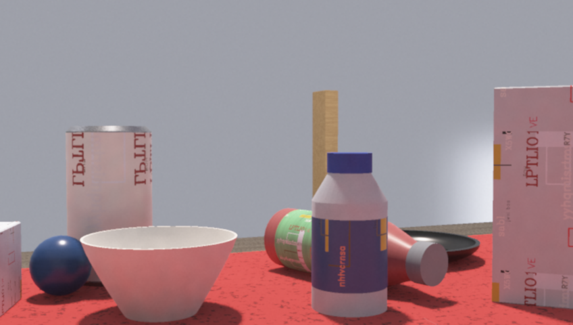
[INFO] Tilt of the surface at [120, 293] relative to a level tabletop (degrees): 60
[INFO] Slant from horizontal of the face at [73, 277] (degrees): 75
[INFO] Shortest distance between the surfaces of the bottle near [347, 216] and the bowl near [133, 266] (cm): 4.9
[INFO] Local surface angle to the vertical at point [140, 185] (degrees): 0
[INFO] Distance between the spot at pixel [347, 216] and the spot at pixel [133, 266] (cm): 13.4
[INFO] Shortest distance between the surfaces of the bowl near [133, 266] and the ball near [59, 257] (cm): 2.9
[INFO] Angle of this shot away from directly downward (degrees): 88
